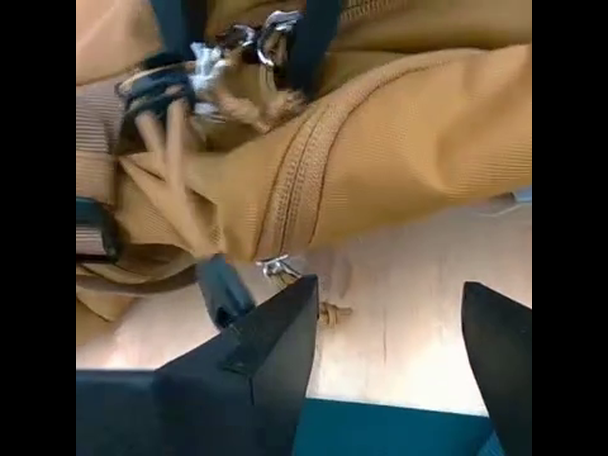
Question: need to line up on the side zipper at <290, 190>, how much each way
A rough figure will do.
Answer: 3 centimetres left, 3 centimetres up

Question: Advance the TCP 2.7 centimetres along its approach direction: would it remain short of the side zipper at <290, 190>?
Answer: No

